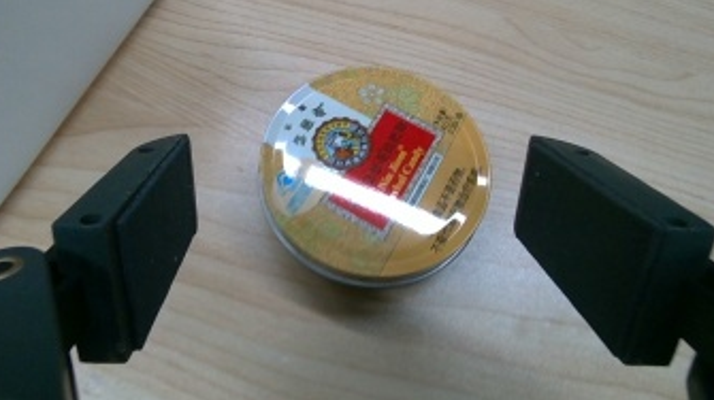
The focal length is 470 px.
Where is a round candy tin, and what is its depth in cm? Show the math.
Pixel: (374, 160)
Edge pixels: (263, 177), (489, 177)
Size in the image = 489 − 263 = 226 px
Physical size ≈ 6.7 cm
Distance = focal length × physical size ÷ size in the image = 470 × 6.7 ÷ 226 = 13.9 cm
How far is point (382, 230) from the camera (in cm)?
12.9
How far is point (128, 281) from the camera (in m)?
0.070
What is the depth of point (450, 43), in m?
0.190
